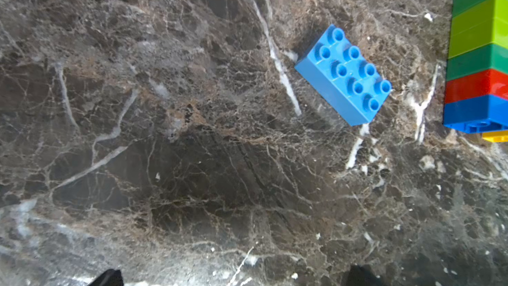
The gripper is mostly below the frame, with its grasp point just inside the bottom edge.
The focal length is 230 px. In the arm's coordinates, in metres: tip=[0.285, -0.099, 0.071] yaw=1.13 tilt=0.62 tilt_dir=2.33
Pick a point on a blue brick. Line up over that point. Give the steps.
Blue brick: pixel (332, 66)
Where the gripper would land: (209, 238)
Error right in the image ≈ 0.081 m
Error up in the image ≈ 0.106 m
Image right, in the arm's axes = (cos(yaw), sin(yaw)) = (cos(1.13), sin(1.13)) = (0.427, 0.904)
Image up, in the arm's axes = (-sin(yaw), cos(yaw)) = (-0.904, 0.427)
Move = error right · image right + error up · image up = 0.081 · (0.427, 0.904) + 0.106 · (-0.904, 0.427) = (-0.061, 0.118) m
Target = tip + move = (0.285, -0.099) + (-0.061, 0.118) = (0.224, 0.019) m
Length of the move = √((-0.061)² + 0.118²) = 0.133 m
Lined up to begin with (within 0.02 m)? 0.133 ≥ 0.02, so no
